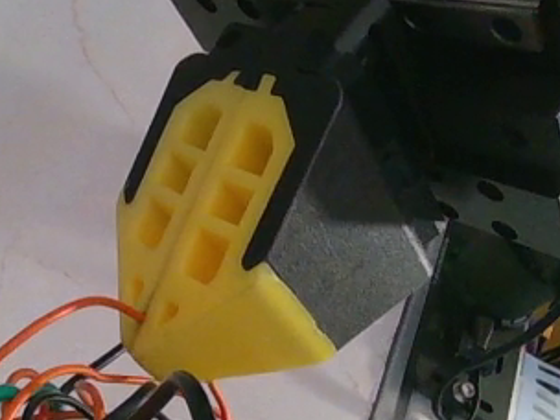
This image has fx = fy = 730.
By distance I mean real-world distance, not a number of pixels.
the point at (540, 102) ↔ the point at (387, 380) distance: 13.0 inches
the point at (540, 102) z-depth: 5.5 inches
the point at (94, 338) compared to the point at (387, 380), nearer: the point at (94, 338)
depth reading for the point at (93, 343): 14.9 inches
